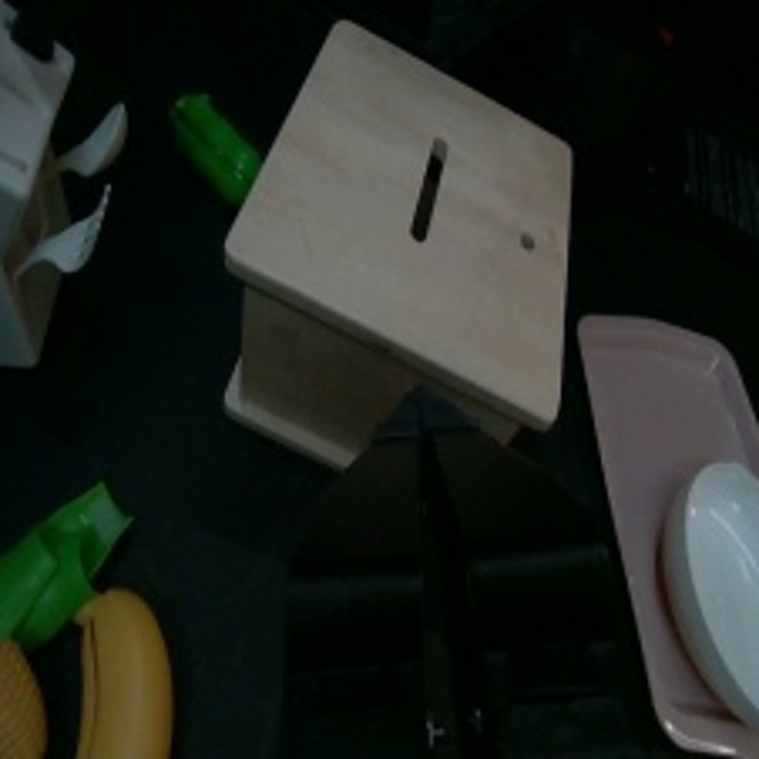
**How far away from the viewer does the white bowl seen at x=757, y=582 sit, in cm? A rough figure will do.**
roughly 32 cm

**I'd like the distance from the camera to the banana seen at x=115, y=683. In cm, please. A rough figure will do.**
roughly 21 cm

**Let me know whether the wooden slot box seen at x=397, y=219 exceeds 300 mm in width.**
nope

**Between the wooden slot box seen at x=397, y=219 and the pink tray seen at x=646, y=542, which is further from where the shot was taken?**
the pink tray

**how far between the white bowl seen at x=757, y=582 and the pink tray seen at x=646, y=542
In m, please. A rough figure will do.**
roughly 0.07 m

